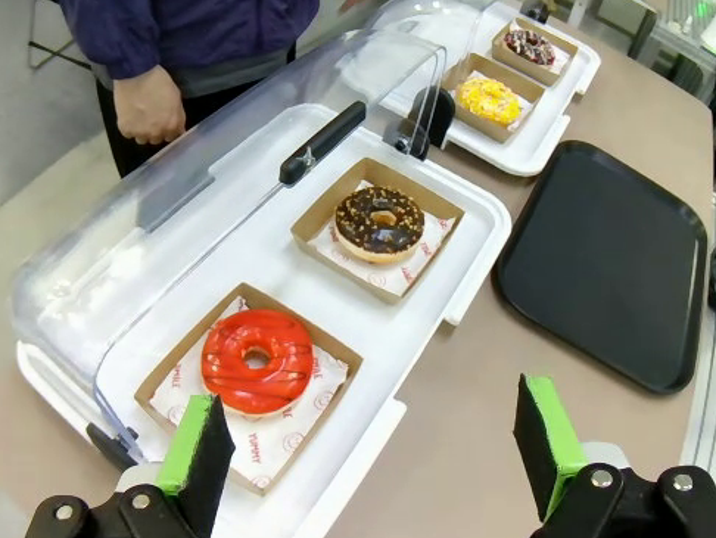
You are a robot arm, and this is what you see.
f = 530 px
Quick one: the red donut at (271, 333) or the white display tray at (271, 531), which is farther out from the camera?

red donut

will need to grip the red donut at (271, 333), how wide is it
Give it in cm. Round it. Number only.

9

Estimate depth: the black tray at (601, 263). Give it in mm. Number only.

586

